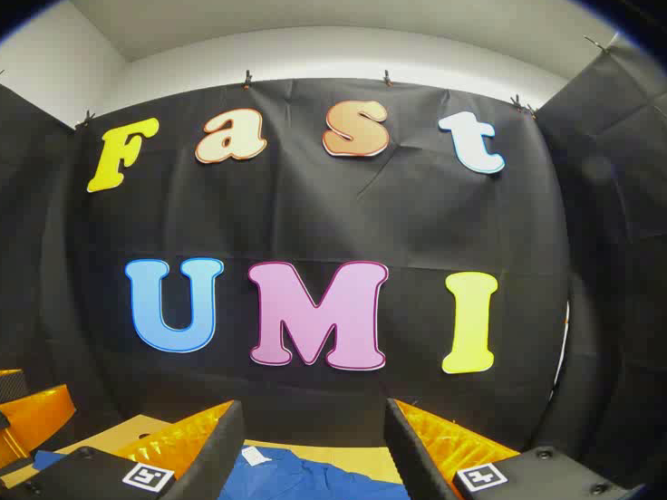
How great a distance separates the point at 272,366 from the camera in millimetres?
718

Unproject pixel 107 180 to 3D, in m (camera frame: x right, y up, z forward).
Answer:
(-0.831, 0.327, 0.827)

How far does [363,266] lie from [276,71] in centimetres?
97.6

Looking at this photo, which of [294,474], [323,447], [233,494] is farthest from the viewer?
[323,447]

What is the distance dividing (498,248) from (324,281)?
534mm

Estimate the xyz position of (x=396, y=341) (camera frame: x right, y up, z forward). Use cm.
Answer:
(17.0, -26.7, 71.9)

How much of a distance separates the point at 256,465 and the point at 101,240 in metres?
0.951

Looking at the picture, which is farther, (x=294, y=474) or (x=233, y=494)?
(x=294, y=474)

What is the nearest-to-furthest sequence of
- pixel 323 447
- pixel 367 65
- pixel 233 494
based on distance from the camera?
pixel 233 494, pixel 323 447, pixel 367 65

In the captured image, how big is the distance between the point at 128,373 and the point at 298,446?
0.626 m

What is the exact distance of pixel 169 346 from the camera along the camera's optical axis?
2.390ft

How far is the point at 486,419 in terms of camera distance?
0.669 metres

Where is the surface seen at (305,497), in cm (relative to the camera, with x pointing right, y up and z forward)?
(-4.5, -60.7, 41.3)

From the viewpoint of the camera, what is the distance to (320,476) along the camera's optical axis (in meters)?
0.504

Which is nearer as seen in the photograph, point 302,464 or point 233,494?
point 233,494

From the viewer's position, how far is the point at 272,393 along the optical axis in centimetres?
70.9

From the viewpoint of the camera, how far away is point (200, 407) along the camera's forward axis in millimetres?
706

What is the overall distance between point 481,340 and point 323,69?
1.251 m

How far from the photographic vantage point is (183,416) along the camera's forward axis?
70.4 cm

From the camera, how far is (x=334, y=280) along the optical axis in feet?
2.461

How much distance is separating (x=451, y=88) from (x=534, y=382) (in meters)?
1.270

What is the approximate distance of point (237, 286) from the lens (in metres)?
0.760

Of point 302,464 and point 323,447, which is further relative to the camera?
point 323,447
